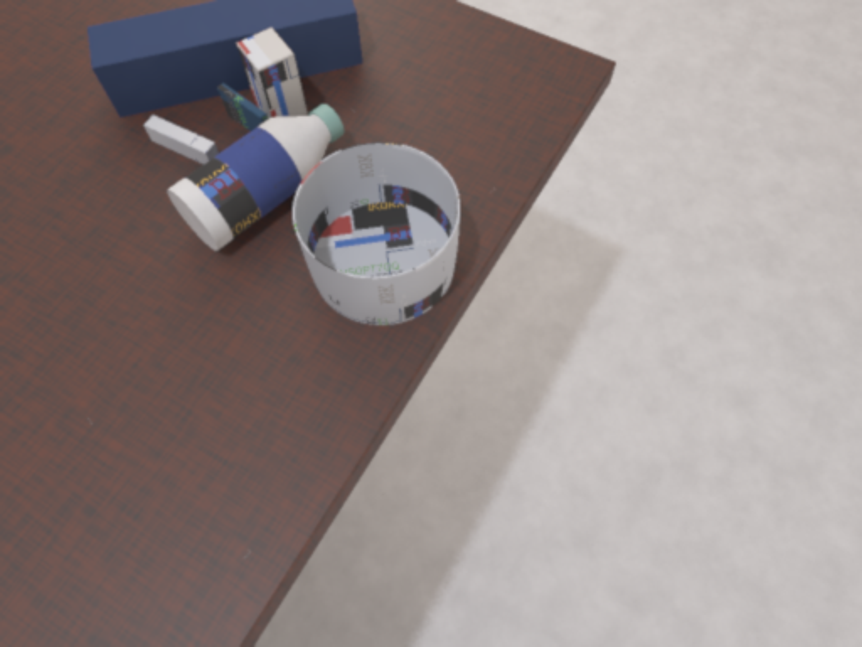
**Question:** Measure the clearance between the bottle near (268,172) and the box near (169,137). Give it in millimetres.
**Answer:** 28 millimetres

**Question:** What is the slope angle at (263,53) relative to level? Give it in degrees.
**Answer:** 0 degrees

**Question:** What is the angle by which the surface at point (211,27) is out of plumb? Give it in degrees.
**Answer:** 90 degrees

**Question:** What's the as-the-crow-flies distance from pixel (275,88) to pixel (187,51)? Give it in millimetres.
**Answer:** 88 millimetres

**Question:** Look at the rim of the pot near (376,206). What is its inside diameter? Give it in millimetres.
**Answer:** 117 millimetres

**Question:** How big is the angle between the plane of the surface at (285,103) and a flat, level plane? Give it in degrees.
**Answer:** 90 degrees

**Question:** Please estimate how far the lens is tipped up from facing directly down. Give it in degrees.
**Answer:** 27 degrees

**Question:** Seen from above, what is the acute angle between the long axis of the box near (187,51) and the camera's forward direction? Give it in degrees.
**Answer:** 73 degrees

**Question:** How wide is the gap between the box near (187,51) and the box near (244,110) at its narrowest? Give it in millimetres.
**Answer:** 22 millimetres

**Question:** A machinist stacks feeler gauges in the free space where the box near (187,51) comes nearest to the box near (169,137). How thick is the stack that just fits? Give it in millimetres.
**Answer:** 27 millimetres

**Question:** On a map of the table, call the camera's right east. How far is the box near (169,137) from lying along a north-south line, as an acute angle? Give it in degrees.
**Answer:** 61 degrees

